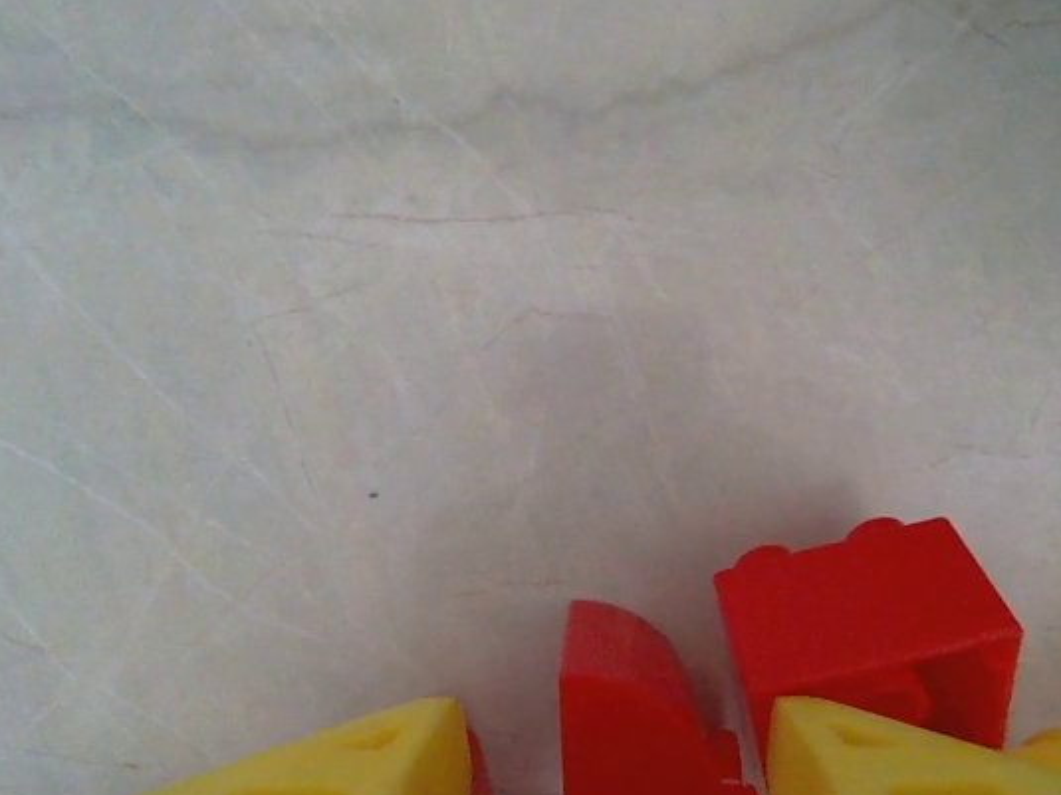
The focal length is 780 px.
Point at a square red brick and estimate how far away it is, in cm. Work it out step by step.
Position in the image: (867, 621)
Edge pixels: (731, 648), (1020, 626)
Apparent span = sqrt((1020 - 731)^2 + (648 - 626)^2) = 290 px
True span ≈ 3.3 cm
Distance from the camera = focal length * true span / apparent span = 780 * 3.3 / 290 = 8.9 cm
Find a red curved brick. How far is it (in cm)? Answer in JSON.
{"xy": [649, 750], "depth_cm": 9.1}
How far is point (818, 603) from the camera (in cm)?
9.7
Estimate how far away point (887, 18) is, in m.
0.114
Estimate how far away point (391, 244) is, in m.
0.116
